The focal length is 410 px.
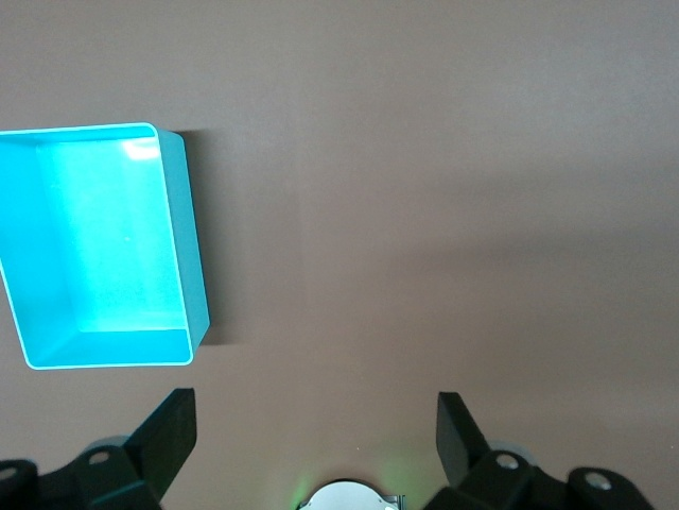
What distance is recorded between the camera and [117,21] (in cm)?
55.1

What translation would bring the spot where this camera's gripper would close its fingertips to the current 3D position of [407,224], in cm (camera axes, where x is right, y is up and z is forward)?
(10.7, 11.4, 44.9)

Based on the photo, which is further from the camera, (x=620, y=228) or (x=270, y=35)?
(x=620, y=228)

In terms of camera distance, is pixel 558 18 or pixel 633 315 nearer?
pixel 558 18

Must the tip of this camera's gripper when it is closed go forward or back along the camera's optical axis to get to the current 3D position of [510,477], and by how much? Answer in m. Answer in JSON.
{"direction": "back", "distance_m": 0.066}

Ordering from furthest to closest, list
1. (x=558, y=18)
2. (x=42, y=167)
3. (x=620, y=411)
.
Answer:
(x=620, y=411), (x=42, y=167), (x=558, y=18)

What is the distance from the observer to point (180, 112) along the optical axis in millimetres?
579

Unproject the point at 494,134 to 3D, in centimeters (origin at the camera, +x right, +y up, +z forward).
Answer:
(21.4, 17.6, 57.7)

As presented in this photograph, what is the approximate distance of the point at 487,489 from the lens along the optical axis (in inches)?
3.71

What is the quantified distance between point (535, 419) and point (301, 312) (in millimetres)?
436

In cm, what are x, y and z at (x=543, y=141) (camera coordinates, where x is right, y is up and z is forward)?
(28.4, 16.6, 57.8)

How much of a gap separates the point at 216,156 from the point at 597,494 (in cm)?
59.3

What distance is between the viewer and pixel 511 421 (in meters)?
0.695

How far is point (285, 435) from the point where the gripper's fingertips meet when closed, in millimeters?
606

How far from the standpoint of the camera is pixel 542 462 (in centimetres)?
71.6

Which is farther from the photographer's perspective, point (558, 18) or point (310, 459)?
point (310, 459)

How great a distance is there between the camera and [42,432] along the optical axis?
28.45 inches

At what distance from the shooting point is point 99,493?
0.092 m

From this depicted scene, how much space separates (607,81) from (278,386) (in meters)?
0.666

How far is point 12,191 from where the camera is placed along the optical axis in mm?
559

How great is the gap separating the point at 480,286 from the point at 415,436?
28.6cm

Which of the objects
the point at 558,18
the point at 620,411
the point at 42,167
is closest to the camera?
the point at 558,18

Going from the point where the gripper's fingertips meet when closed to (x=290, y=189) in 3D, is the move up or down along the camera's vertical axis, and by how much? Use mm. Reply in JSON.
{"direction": "up", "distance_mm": 165}

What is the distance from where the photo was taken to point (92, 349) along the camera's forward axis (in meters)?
0.617

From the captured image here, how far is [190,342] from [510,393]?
0.516m

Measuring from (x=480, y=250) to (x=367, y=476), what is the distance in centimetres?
44.7

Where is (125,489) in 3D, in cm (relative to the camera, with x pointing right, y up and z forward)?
(-4.8, -5.1, 9.0)
